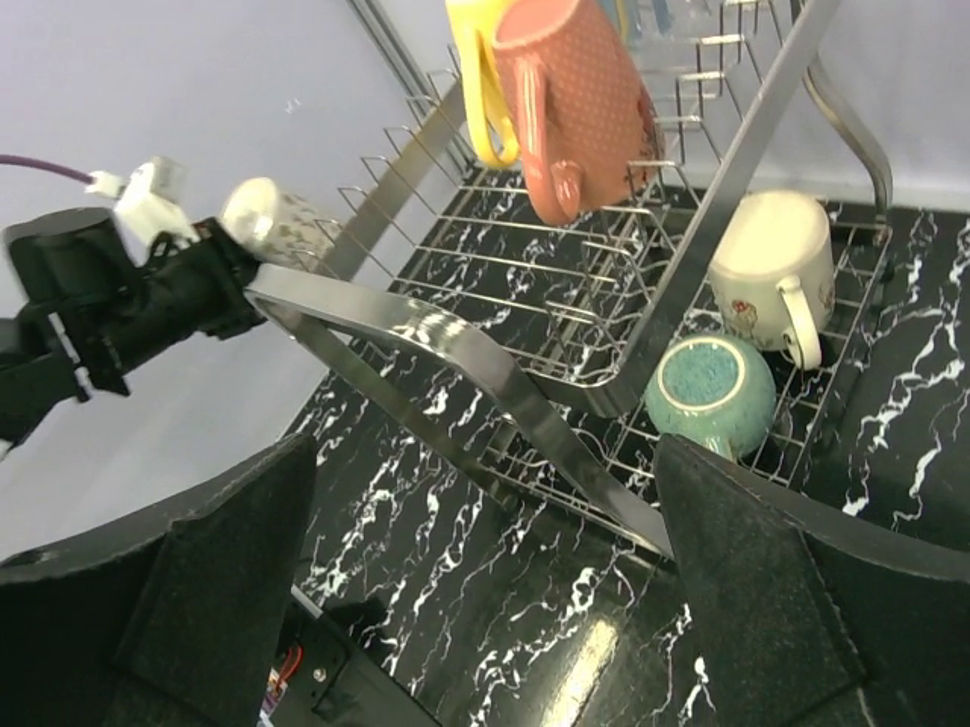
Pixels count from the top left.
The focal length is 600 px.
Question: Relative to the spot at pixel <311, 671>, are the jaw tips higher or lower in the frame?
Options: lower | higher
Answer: higher

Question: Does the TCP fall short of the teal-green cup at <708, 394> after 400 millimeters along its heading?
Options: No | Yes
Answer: No

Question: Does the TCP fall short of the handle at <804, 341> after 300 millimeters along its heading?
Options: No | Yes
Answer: No

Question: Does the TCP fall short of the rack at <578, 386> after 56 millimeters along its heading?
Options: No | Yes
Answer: Yes

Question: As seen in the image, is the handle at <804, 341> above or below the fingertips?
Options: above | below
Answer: above

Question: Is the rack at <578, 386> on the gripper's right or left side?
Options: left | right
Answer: right

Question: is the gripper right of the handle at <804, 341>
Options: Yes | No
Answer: No

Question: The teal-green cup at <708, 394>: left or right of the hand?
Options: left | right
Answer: right

